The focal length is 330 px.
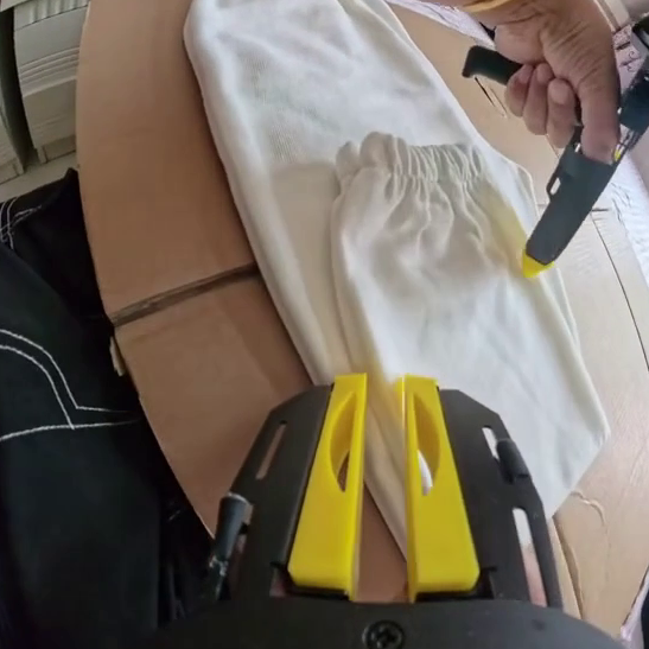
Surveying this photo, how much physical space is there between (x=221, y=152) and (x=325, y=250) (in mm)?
115

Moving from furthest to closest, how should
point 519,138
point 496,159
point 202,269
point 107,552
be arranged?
point 519,138, point 496,159, point 202,269, point 107,552

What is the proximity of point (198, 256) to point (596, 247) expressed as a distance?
690 mm

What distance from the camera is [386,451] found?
20.0cm

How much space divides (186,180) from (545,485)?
403mm

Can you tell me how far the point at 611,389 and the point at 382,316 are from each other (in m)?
0.454

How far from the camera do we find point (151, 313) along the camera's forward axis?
8.01 inches

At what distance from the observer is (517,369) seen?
0.276 meters

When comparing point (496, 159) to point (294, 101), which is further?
point (496, 159)

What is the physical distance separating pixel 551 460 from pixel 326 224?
11.75 inches

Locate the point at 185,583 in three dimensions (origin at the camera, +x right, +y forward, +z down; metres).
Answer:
(-0.100, 0.168, 0.161)

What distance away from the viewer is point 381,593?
0.187 metres

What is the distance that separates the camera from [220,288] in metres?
0.224

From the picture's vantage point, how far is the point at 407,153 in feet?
0.756

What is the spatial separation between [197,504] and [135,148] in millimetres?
255

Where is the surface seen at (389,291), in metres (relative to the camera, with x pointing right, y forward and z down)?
(0.047, 0.240, -0.025)

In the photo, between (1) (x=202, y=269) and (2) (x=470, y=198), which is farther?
(2) (x=470, y=198)

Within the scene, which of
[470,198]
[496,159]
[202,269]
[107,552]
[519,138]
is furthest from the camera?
[519,138]

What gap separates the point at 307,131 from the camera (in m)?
0.268

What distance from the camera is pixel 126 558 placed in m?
0.147

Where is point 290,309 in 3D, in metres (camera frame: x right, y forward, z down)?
(-0.023, 0.221, -0.010)

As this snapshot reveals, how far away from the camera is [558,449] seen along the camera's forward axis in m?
0.262
